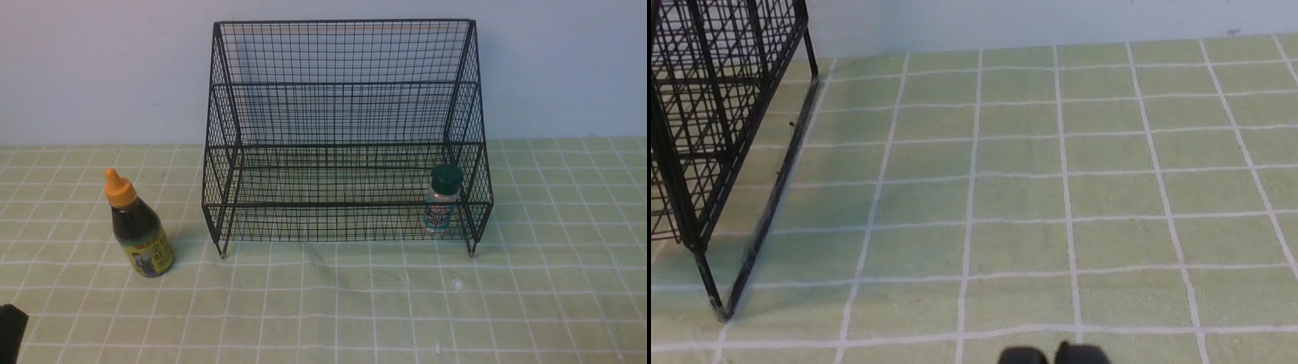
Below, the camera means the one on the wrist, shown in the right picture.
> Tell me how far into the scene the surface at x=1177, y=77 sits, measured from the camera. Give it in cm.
53 centimetres
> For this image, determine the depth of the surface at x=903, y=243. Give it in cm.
41 centimetres
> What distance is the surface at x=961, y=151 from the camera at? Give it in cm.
48 centimetres
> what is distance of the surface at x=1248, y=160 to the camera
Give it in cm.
45 centimetres
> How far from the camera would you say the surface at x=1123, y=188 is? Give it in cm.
44 centimetres
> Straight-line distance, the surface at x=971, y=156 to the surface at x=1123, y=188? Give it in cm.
9 centimetres
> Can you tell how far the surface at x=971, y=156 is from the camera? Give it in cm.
48 centimetres
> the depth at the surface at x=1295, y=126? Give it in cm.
47 centimetres
